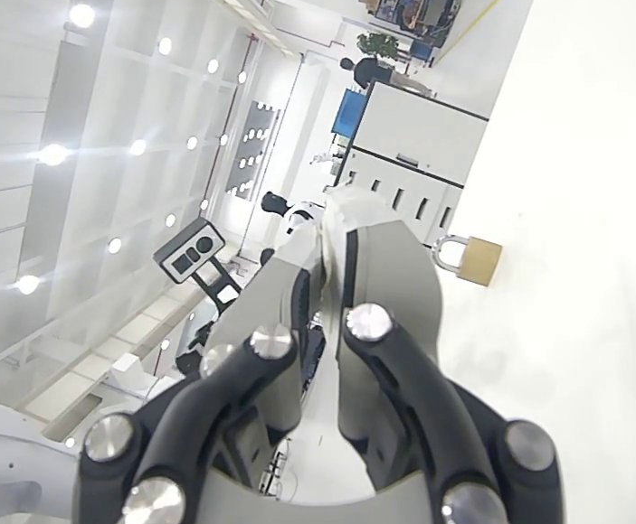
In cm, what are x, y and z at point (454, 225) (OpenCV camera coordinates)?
(19.2, -5.6, 62.0)

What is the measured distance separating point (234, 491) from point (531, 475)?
45mm

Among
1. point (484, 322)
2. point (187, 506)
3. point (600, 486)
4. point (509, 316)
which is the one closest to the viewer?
point (187, 506)

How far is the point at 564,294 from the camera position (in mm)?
310

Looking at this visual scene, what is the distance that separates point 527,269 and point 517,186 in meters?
0.11

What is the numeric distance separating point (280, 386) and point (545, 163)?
1.282ft

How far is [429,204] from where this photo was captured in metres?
1.95

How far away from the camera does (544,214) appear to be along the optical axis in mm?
371

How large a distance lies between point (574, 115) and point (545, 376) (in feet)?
0.71

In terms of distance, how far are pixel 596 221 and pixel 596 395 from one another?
0.11 metres

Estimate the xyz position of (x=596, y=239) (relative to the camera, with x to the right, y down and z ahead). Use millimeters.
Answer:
(182, -16, 289)

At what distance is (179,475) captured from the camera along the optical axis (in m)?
0.07

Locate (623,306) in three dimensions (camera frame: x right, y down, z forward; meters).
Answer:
(0.169, 0.024, 0.247)

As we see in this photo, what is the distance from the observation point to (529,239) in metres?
0.38

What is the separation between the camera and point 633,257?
0.819 feet

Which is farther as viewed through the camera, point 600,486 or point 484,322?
point 484,322

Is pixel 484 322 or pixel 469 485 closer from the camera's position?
pixel 469 485

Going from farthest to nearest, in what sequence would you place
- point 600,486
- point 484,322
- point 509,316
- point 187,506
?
point 484,322
point 509,316
point 600,486
point 187,506

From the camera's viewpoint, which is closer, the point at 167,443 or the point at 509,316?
the point at 167,443

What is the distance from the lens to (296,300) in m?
0.10

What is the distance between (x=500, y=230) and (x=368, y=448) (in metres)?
0.40

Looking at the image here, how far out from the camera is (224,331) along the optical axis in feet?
0.31

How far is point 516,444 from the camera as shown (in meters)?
0.07
